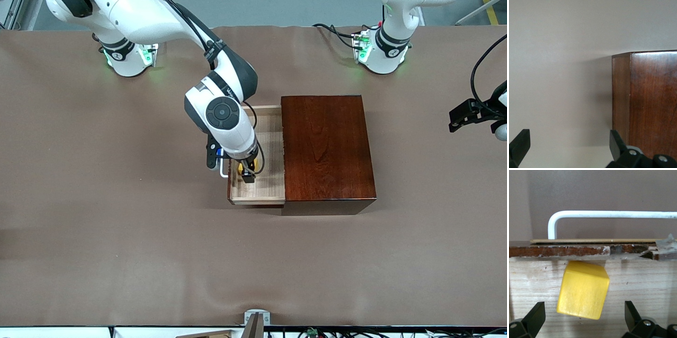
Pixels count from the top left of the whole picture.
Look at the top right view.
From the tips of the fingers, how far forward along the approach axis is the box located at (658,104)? Approx. 20.7 cm.
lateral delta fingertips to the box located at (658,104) 23.0 cm to the right.
